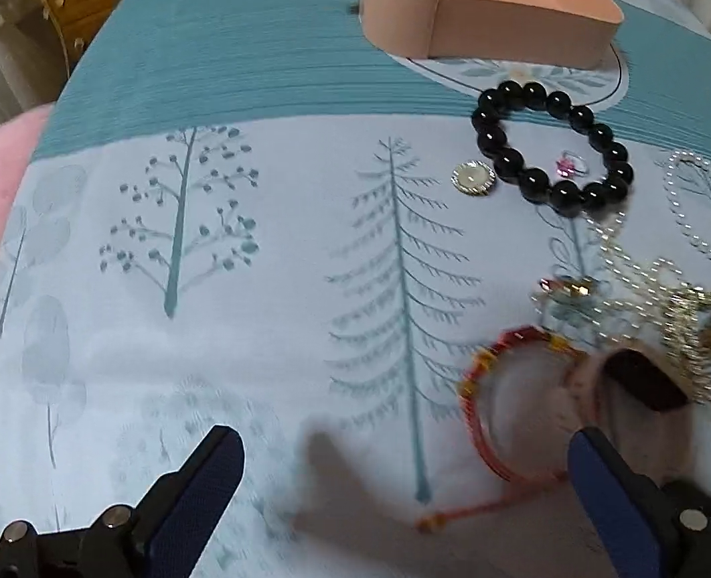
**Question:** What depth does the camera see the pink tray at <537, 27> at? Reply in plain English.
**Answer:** From where the picture was taken, the pink tray at <537, 27> is about 0.198 meters away.

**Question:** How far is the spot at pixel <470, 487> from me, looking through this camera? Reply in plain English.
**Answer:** In this image, the depth of the spot at pixel <470, 487> is roughly 0.138 meters.

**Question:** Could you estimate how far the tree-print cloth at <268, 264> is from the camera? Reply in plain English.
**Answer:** In this image, the depth of the tree-print cloth at <268, 264> is roughly 0.173 meters.

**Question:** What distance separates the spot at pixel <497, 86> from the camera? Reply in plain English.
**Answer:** Measured from the camera, the spot at pixel <497, 86> is 0.202 meters away.

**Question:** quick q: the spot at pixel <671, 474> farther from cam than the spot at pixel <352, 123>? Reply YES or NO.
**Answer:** NO

